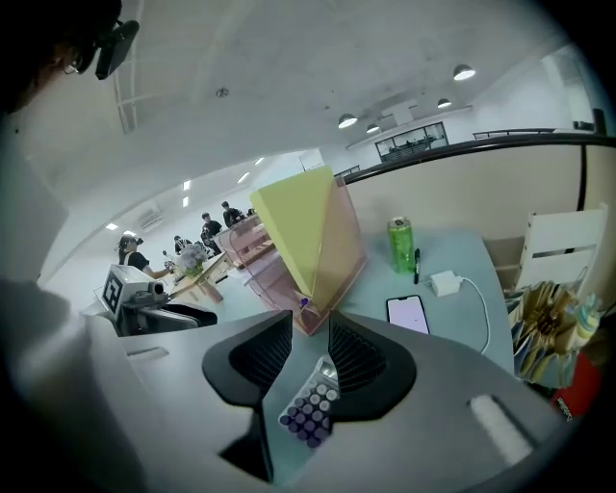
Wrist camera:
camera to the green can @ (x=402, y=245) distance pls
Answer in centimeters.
30.5
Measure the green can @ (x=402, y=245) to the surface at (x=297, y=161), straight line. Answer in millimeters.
5771
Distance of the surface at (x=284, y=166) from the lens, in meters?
5.090
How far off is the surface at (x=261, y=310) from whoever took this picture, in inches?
18.2
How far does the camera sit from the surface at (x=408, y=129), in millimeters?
4219
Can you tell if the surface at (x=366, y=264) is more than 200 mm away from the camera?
Yes.
